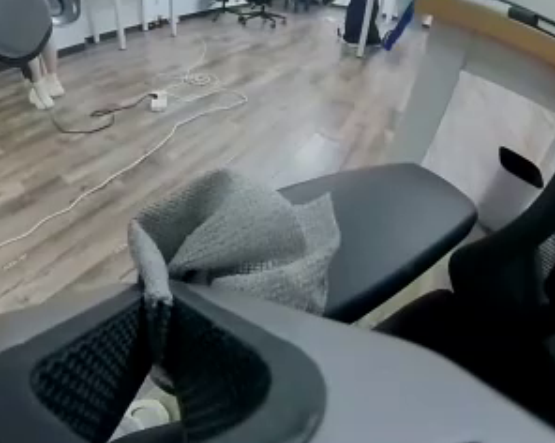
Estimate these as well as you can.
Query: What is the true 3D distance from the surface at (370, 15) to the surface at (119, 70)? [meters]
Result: 2.43 meters.
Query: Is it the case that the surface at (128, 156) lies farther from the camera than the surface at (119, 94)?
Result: No.
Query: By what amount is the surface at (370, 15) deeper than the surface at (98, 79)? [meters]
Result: 0.88 meters.
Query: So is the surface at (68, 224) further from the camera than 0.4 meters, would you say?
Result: Yes.
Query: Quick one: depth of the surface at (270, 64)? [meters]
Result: 2.14 meters.
